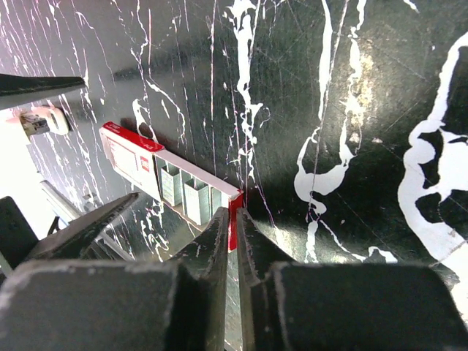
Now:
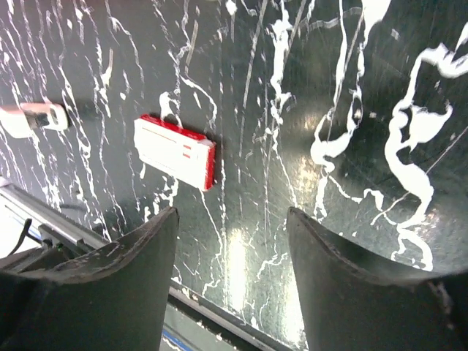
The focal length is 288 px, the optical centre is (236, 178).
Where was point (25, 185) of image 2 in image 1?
[55, 183]
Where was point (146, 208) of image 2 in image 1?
[142, 221]
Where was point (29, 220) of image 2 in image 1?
[57, 217]
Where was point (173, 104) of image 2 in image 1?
[145, 113]
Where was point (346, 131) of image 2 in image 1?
[339, 161]
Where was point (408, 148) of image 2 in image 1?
[436, 196]
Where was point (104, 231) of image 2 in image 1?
[115, 236]
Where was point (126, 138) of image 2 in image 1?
hidden
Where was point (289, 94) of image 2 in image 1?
[260, 105]
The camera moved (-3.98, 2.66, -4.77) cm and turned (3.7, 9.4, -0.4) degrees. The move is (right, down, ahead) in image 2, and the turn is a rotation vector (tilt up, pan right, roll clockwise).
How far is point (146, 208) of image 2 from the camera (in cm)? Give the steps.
Match in image 1: (142, 221)
Lens distortion: small
With the camera's turn undone = (142, 221) rotated by (-3.7, -9.4, 0.4) degrees = (84, 243)
Parallax in x = 84 - 146 = -62 px
Pixels from centre = 84 - 236 = -152 px
Depth = (focal length · move right - pixels from centre · move ahead) / parallax = (288 · (-3.98) - (-152) · (-4.77)) / (-62) = (-1146.24 - 725.04) / (-62) = -1871.28 / (-62) = 30.2 cm
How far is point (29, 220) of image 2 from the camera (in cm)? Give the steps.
Match in image 1: (57, 217)
Lens distortion: small
With the camera's turn undone = (57, 217) rotated by (-3.7, -9.4, 0.4) degrees = (-20, 241)
Parallax in x = -20 - 29 = -49 px
Pixels from centre = -20 - 236 = -256 px
Depth = (focal length · move right - pixels from centre · move ahead) / parallax = (288 · (-3.98) - (-256) · (-4.77)) / (-49) = (-1146.24 - 1221.12) / (-49) = -2367.36 / (-49) = 48.3 cm
